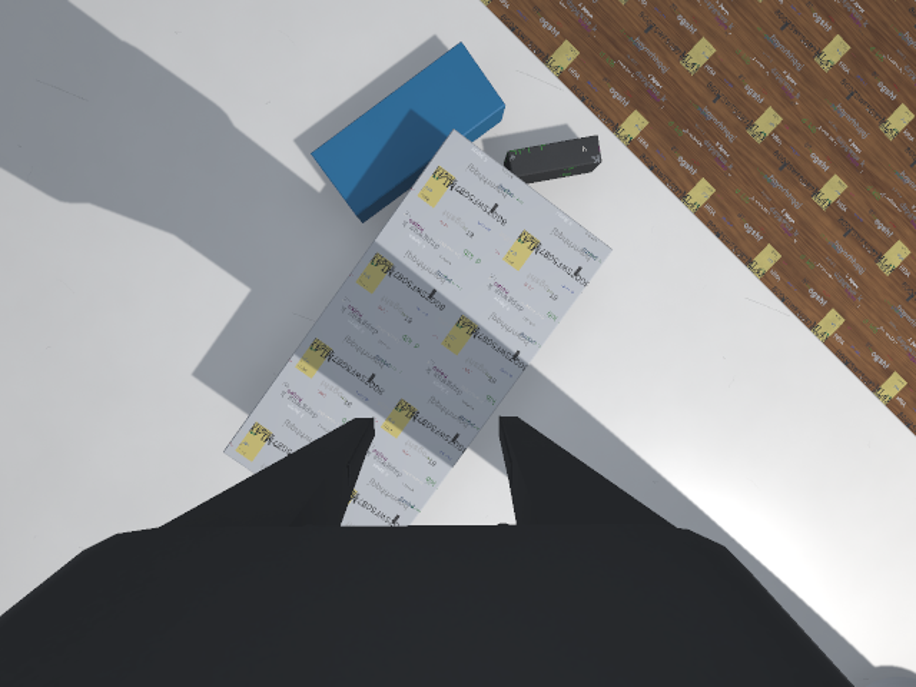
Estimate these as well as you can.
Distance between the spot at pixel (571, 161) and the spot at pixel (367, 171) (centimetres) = 12.8 cm
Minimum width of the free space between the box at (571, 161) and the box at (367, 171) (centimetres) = 2.3 cm
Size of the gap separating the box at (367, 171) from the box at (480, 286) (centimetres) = 0.4 cm
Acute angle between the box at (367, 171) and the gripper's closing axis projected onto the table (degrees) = 36°
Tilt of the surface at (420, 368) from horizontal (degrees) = 0°
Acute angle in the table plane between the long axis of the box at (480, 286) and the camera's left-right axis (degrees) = 54°
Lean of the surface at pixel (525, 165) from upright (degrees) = 89°
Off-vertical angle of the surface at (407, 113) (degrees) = 90°
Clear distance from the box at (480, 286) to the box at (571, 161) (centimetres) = 1.0 cm
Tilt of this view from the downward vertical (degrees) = 3°
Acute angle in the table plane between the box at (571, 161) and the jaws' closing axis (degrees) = 10°
